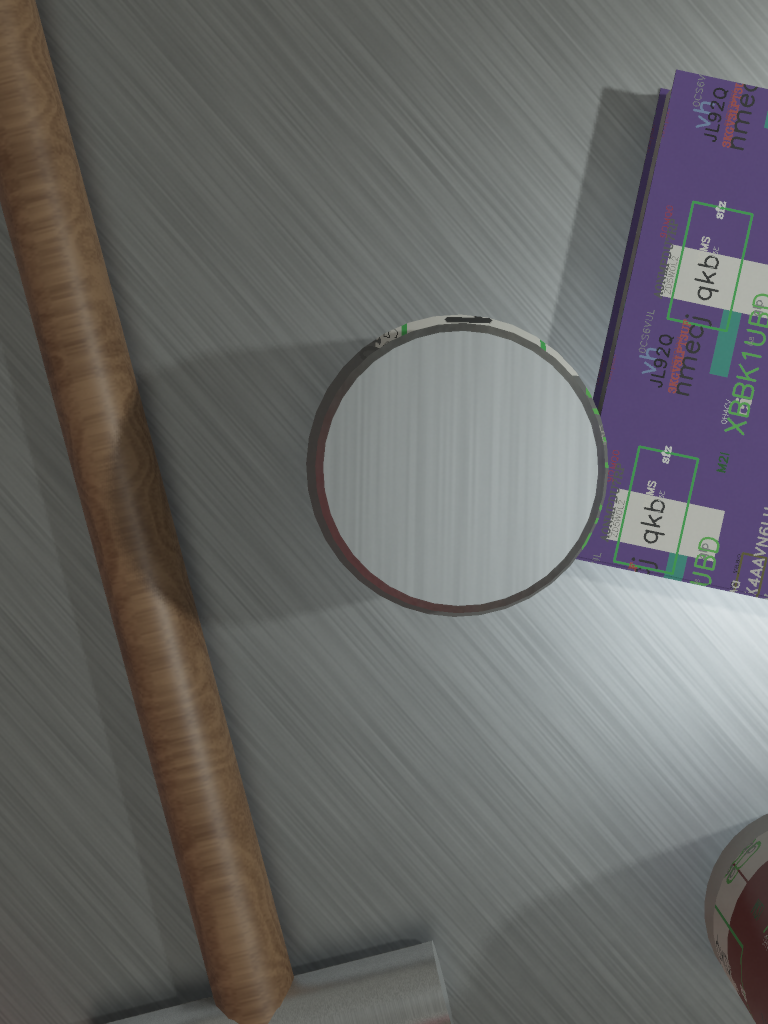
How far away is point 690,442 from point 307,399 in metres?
0.115

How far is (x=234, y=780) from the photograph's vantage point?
505 mm

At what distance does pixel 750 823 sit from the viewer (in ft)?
1.720

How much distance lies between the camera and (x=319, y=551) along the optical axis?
520 mm

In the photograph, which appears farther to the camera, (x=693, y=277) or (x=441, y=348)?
(x=693, y=277)

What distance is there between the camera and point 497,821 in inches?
20.66

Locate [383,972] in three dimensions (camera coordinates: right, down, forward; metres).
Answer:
(0.000, 0.135, 0.506)

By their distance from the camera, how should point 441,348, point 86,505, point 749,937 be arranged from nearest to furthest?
1. point 441,348
2. point 749,937
3. point 86,505

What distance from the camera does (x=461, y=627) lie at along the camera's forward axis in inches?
20.53

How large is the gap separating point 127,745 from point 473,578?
16.0cm

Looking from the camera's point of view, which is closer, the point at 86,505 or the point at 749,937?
the point at 749,937

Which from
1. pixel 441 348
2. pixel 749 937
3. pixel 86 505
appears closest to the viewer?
pixel 441 348

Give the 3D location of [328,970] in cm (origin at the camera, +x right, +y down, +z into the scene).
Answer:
(-1.7, 13.7, 51.3)

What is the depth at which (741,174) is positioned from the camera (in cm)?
48.6

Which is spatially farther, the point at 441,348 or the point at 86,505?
the point at 86,505

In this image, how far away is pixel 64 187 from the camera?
49.2 cm

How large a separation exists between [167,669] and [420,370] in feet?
0.454

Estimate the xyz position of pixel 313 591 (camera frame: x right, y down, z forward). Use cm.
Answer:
(-2.1, 2.4, 52.1)

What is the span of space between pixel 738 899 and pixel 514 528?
0.489 ft

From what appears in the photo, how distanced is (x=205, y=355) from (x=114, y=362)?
0.106ft

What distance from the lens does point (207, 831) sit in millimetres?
499

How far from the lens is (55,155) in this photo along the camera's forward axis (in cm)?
49.1

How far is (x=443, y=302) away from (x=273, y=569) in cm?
9.5
